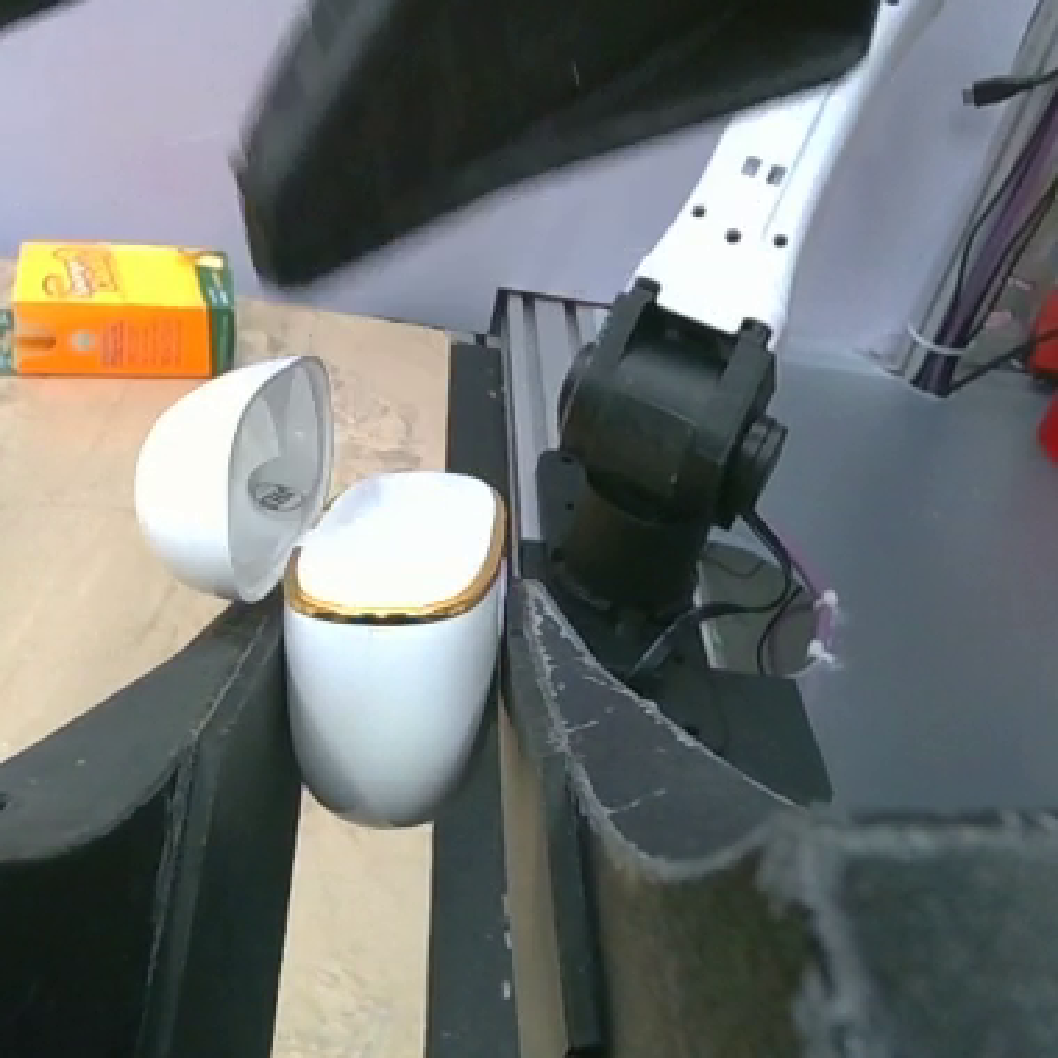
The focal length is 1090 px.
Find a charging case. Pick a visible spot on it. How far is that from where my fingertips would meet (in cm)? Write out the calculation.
Where the fingertips would meet: pixel (403, 611), depth ≈ 14.8 cm
Charging case: pixel (385, 569), depth ≈ 11.4 cm
Ahead = object depth − fingertip depth = 11.4 − 14.8 = -3.4 cm
Right of the fingertips ≈ 0.0 cm
Down from the fingertips ≈ -1.0 cm
Total distance = √(ahead² + right² + down²) = √((-3.4)² + 0.0² + (-1.0)²) = 3.5 cm
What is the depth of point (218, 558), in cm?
11.0
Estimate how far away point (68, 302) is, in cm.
57.4
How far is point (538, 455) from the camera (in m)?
0.612
